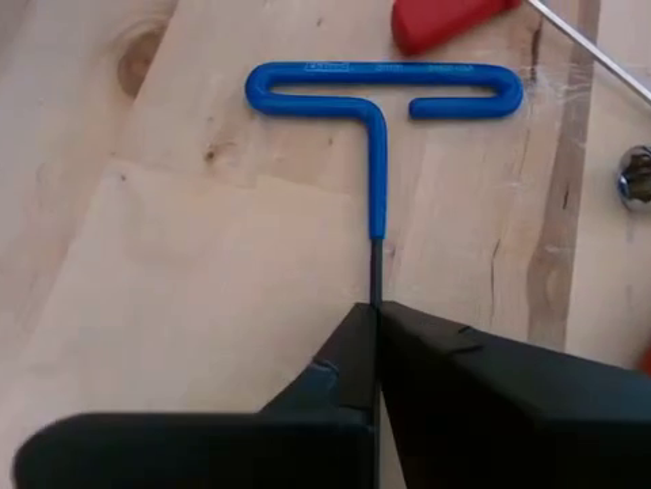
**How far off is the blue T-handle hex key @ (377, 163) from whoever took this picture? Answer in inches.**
It's 3.5 in away.

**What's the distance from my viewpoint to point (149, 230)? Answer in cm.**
I'd say 9.0 cm.

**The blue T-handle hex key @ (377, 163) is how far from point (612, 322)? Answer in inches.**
The distance is about 2.1 in.

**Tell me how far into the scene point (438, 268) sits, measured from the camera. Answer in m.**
Looks like 0.083 m.

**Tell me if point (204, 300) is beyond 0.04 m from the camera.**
yes

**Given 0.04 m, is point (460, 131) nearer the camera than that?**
no

